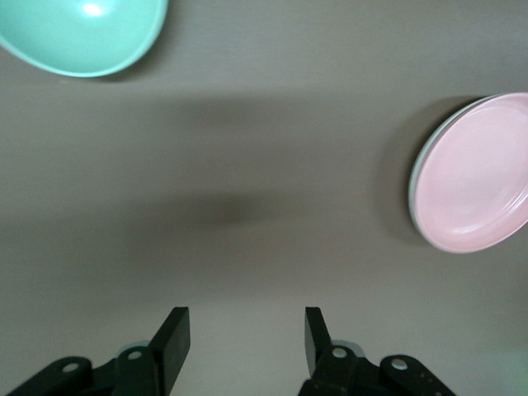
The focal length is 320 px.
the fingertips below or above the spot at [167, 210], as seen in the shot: below
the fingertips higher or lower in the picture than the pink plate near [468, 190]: lower
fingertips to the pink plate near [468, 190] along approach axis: 24.7 cm
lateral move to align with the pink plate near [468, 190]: 26.7 cm to the right
